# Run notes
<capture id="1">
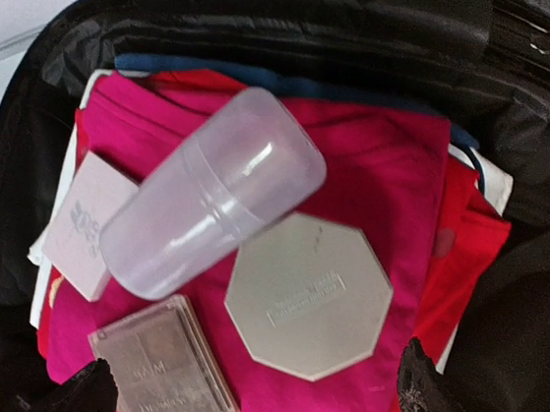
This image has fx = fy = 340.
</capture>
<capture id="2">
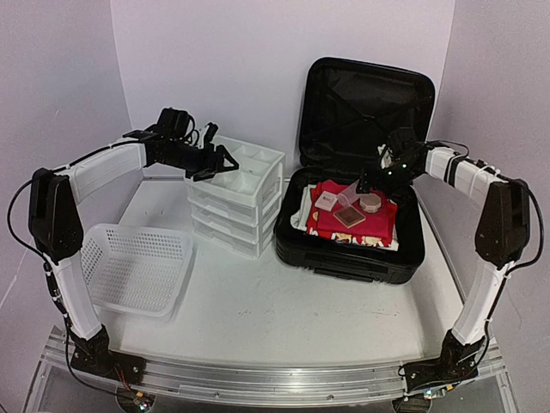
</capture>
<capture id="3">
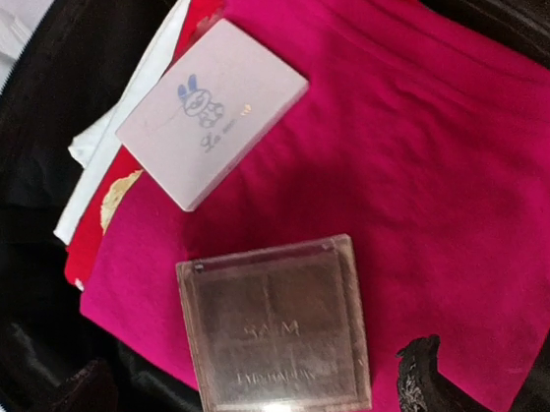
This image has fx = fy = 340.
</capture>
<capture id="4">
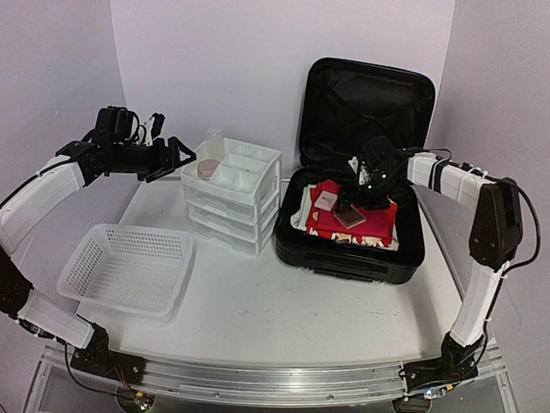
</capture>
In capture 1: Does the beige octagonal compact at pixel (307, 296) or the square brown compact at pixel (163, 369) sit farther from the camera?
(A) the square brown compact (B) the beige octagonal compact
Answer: A
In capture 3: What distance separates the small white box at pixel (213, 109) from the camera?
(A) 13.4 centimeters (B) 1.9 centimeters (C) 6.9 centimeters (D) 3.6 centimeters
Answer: A
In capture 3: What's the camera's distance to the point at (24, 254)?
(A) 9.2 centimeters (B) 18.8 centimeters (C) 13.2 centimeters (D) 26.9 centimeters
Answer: B
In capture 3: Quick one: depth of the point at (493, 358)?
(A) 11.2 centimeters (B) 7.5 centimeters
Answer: A
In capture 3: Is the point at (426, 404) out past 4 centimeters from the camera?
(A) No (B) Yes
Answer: B
